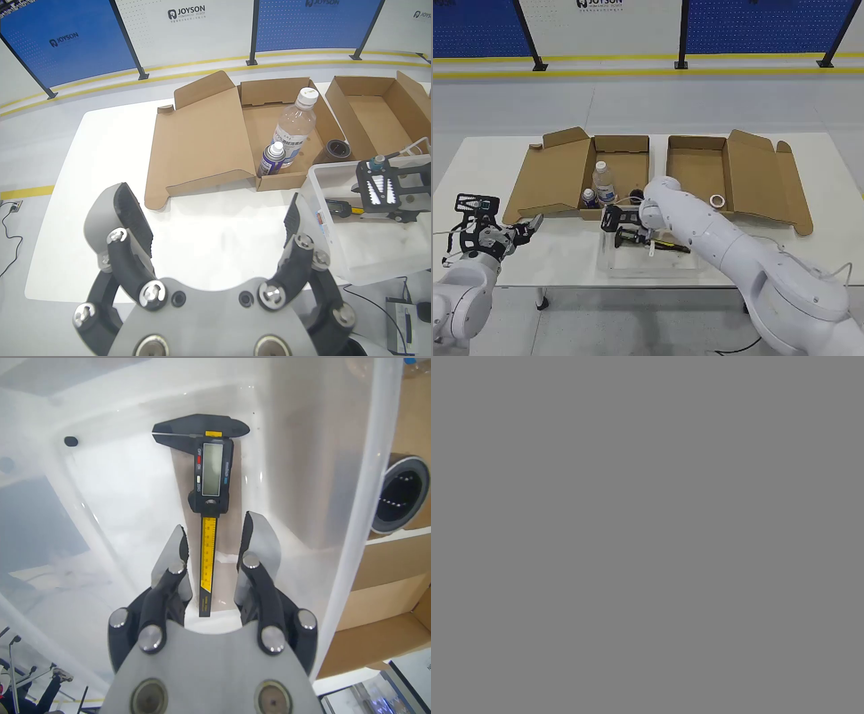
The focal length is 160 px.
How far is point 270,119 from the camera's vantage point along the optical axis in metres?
0.480

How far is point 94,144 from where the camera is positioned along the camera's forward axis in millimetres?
504

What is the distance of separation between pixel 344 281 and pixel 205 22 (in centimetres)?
252.6

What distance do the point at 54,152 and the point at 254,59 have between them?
2.672m

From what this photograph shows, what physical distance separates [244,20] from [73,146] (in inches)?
90.38

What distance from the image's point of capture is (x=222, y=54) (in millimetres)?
2069

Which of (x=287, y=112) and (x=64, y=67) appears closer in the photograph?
(x=287, y=112)

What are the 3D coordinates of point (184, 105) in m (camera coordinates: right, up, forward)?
(-0.090, 0.255, 0.512)

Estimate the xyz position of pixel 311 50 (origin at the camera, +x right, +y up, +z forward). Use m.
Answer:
(1.345, 1.826, 2.048)

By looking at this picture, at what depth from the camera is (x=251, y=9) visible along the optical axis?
1.645 m

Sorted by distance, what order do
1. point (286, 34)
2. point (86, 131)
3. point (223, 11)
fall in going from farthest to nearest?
1. point (286, 34)
2. point (223, 11)
3. point (86, 131)

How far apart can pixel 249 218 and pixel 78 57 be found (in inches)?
116.21

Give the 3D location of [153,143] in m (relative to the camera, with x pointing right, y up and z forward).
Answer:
(-0.176, 0.122, 0.473)

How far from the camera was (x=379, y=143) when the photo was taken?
41.2 centimetres

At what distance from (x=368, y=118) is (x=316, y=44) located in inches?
94.24

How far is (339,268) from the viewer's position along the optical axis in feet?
0.752

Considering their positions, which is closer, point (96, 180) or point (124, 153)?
point (96, 180)

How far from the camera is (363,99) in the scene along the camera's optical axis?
0.489 m

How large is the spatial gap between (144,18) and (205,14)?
67.8 cm

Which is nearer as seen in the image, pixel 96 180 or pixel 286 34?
pixel 96 180

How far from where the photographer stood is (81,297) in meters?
0.312

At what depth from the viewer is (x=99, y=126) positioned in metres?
0.542

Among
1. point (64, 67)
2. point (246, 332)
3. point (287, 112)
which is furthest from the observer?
point (64, 67)
